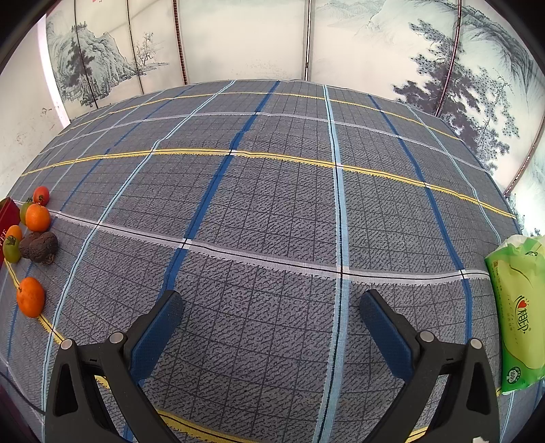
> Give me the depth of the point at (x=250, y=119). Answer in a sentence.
Looking through the camera, the point at (x=250, y=119) is about 25 centimetres away.
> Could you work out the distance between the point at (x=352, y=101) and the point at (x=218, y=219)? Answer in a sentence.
The distance of the point at (x=352, y=101) from the point at (x=218, y=219) is about 35 centimetres.
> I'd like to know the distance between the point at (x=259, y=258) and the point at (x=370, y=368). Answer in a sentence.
Going straight from the point at (x=259, y=258) to the point at (x=370, y=368) covers 9 centimetres.
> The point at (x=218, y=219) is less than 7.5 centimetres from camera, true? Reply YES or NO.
NO.
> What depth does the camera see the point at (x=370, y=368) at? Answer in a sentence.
Measured from the camera, the point at (x=370, y=368) is 9 centimetres away.
